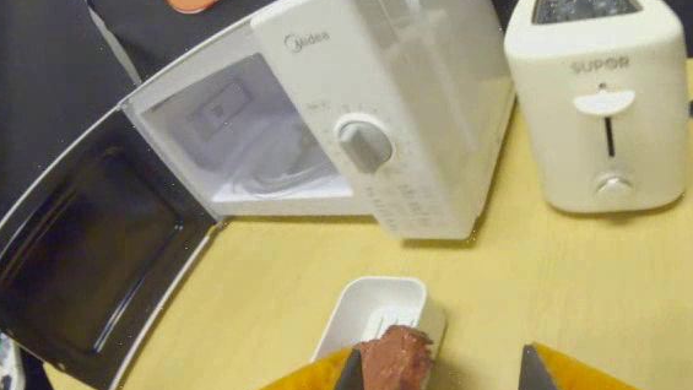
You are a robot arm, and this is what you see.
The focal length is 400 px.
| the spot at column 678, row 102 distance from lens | 18.5 cm. |
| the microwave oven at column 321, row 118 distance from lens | 27.3 cm. |
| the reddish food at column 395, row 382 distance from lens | 15.9 cm. |
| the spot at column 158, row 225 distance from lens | 51.4 cm. |
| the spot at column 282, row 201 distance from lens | 46.9 cm. |
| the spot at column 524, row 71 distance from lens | 22.5 cm. |
